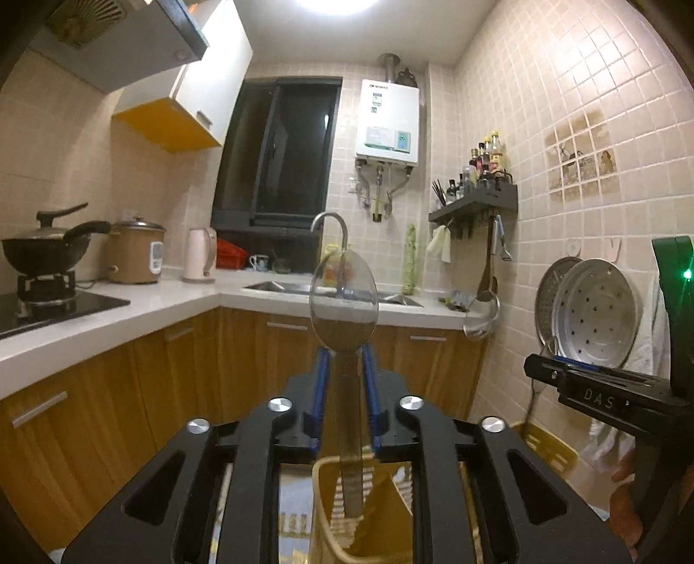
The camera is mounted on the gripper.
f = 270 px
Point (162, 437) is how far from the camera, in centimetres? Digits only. 51.3
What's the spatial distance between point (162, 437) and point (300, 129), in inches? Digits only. 66.8
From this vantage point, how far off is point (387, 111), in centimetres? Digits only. 125.3
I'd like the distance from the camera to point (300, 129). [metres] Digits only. 1.448
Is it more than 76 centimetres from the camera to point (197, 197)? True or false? true
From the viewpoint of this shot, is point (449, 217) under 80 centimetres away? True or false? false
